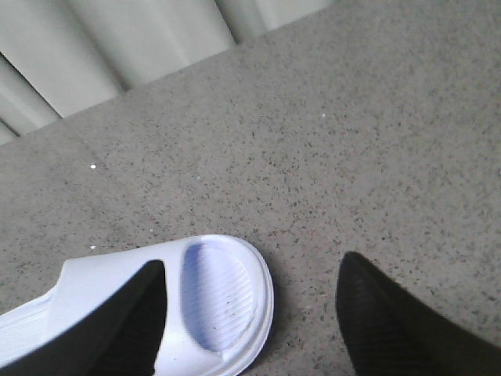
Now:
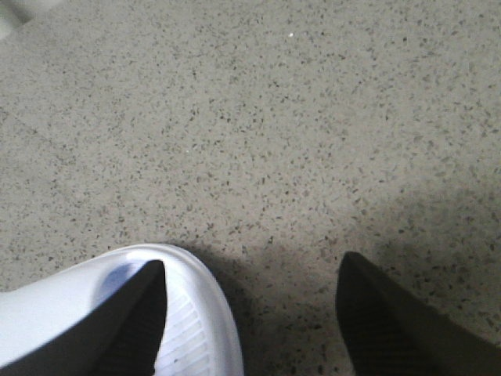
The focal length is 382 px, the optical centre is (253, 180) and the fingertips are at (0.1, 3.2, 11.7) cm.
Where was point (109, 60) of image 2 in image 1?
[192, 121]
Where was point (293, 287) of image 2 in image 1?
[309, 269]
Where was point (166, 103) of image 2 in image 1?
[231, 151]
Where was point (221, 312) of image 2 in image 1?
[265, 280]
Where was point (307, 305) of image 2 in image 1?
[317, 280]
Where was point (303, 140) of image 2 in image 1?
[324, 181]
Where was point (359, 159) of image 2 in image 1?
[361, 194]
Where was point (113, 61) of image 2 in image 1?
[195, 121]
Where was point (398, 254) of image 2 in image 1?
[380, 251]
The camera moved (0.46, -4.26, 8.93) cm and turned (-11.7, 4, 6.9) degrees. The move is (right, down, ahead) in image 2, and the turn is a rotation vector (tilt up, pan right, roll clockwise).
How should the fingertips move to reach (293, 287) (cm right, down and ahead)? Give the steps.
Match in image 1: (309, 269)
Lens distortion: small
Without the rotation = (309, 269) rotated by (11.7, -4, -6.9) degrees = (286, 184)
Parallax in y = 184 − 287 = -103 px
Pixels from centre = 184 − 180 = 4 px
Depth = (focal length × move down − pixels from centre × move ahead) / parallax = (382 × (-4.26) − 4 × 8.93) / (-103) = (-1627.32 − 35.72) / (-103) = -1663.04 / (-103) = 16.1 cm
Right of the camera = (x − centre x) × depth / focal length = (293 − 253) × 16.1 / 382 = 1.7 cm
Down from the camera = (y − centre y) × depth / focal length = (287 − 180) × 16.1 / 382 = 4.5 cm
Offset = (right, down, depth) − fingertips = (1.7, 4.5, 16.1) − (0.1, 3.2, 11.7) = (1.6, 1.3, 4.4) cm
Would the fingertips close on that exact spot? no
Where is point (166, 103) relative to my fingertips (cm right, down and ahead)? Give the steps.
Match in image 1: (231, 151)
Lens distortion: small
Without the rotation = (231, 151) rotated by (11.7, -4, -6.9) degrees = (194, 75)
Parallax in x = 194 − 166 = 28 px
Pixels from centre = 194 − 253 = -59 px
Depth = (focal length × move right − pixels from centre × move ahead) / parallax = (382 × 0.46 − (-59) × 8.93) / 28 = (175.72 − (-526.87)) / 28 = 702.59 / 28 = 25.1 cm
Right of the camera = (x − centre x) × depth / focal length = (166 − 253) × 25.1 / 382 = -5.7 cm
Down from the camera = (y − centre y) × depth / focal length = (103 − 180) × 25.1 / 382 = -5.1 cm
Offset = (right, down, depth) − fingertips = (-5.7, -5.1, 25.1) − (0.1, 3.2, 11.7) = (-5.8, -8.3, 13.4) cm
Would the fingertips close on that exact spot? no
